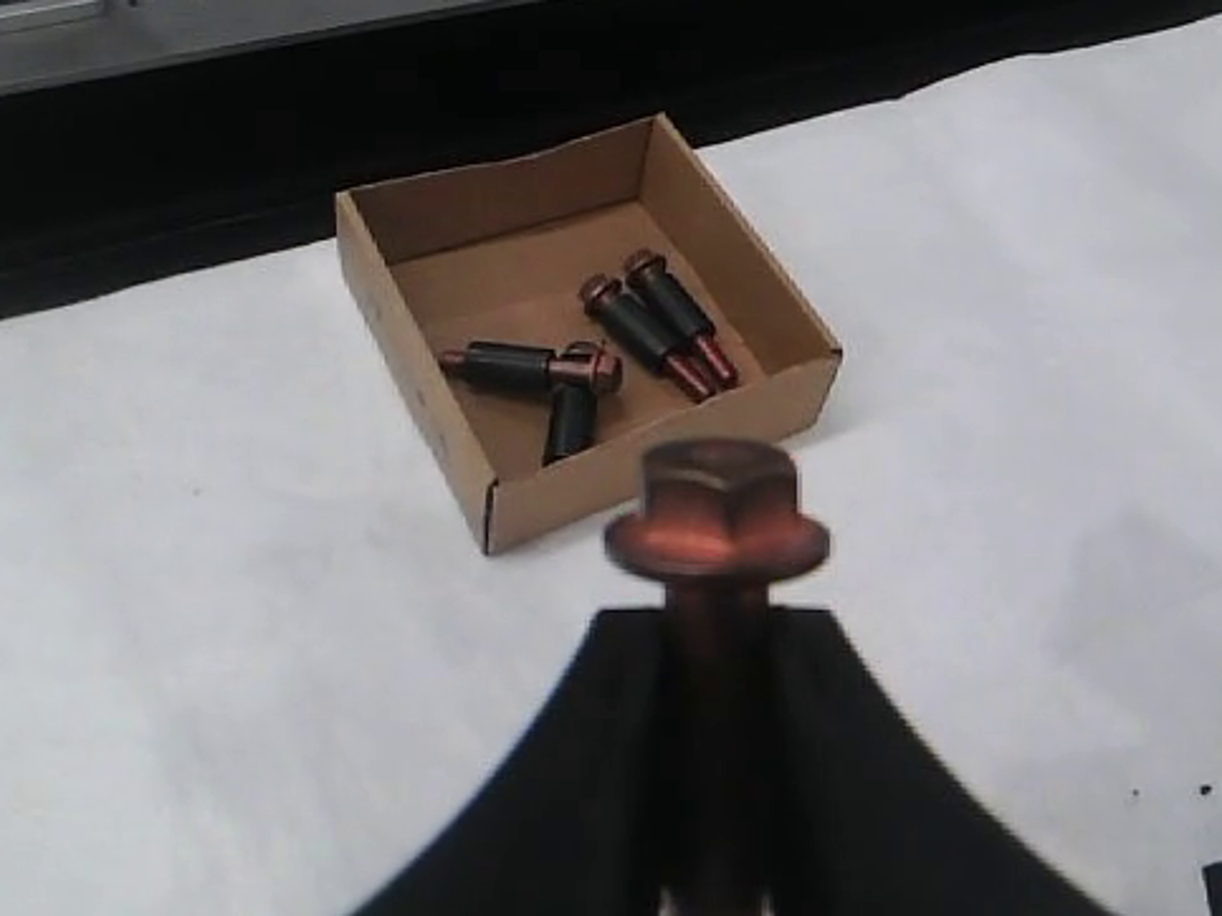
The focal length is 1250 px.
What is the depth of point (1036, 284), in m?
0.59
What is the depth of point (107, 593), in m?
0.43
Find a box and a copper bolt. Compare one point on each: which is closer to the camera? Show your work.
Box: pixel (479, 251), depth ≈ 55.0 cm
Copper bolt: pixel (719, 530), depth ≈ 10.5 cm
Comparison: 10.5 < 55.0
Closer to the camera: copper bolt
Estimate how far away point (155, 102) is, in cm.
52.5
